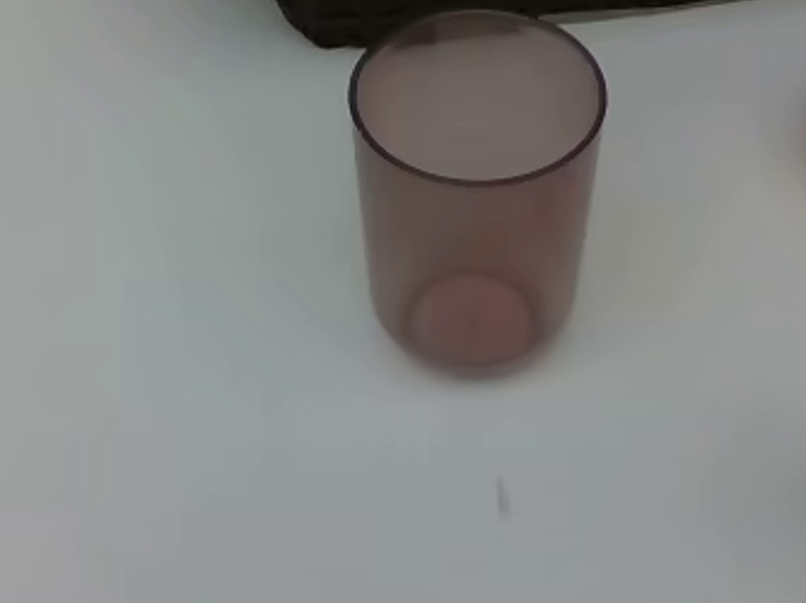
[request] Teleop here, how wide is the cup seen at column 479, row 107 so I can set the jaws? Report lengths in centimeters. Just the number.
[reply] 6.3
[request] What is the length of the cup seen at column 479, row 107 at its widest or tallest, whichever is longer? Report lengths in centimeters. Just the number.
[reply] 10.9
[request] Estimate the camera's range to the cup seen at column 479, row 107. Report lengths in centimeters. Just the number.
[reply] 42.8
